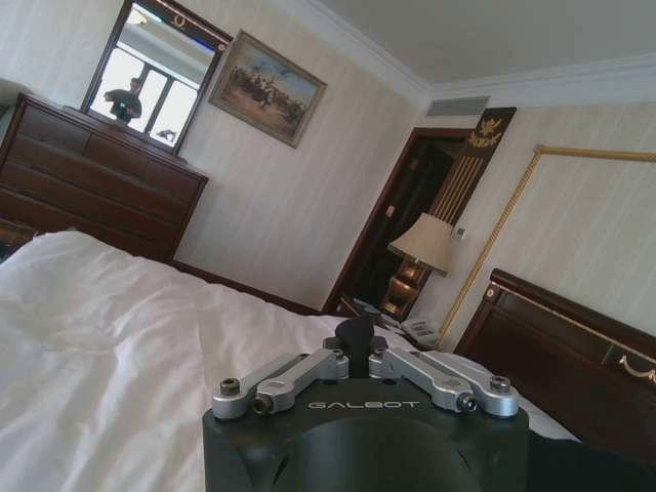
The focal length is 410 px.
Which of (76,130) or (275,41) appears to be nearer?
(76,130)

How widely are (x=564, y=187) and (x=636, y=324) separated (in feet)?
2.834

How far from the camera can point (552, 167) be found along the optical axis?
238.1 centimetres

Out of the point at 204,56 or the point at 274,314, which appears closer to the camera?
the point at 274,314

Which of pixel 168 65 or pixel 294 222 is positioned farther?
pixel 294 222

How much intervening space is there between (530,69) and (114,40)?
2.835 meters

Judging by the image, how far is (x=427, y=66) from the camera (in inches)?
131.50

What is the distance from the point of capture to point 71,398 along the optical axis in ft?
2.159

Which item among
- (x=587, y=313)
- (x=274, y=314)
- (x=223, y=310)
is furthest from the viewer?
(x=587, y=313)

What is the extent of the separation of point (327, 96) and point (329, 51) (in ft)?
1.170

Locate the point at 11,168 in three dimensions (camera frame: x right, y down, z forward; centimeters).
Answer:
(-191.6, -50.1, 241.4)

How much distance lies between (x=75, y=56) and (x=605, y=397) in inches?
144.11

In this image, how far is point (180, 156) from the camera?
3183 mm

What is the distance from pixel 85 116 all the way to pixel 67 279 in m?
2.092

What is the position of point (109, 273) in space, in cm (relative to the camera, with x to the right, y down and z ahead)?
(-65.2, 6.4, 118.8)

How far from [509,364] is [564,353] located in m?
0.287

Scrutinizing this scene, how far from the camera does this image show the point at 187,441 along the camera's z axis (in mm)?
689

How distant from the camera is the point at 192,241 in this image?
3406mm

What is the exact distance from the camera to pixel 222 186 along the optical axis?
11.052 ft

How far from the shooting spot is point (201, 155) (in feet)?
10.629

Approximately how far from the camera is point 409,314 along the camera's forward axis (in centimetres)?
292.1

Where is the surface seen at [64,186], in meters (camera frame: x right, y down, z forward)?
(-1.683, -0.416, 2.539)

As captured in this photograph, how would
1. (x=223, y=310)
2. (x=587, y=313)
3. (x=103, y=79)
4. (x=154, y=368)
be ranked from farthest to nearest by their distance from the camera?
(x=103, y=79), (x=587, y=313), (x=223, y=310), (x=154, y=368)
